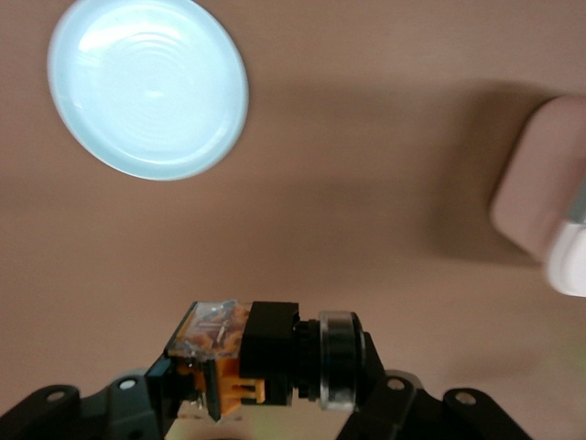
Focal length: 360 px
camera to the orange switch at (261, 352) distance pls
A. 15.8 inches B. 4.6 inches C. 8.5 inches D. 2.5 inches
B
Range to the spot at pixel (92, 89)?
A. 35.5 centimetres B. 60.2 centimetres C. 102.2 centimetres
A
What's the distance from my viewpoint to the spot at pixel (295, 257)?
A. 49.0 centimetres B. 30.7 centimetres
A
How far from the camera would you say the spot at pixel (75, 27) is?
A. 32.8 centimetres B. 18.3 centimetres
A
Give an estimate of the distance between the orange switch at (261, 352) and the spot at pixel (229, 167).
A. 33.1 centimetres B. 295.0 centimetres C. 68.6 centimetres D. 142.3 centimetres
A
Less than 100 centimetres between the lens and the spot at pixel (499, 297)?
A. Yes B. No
A
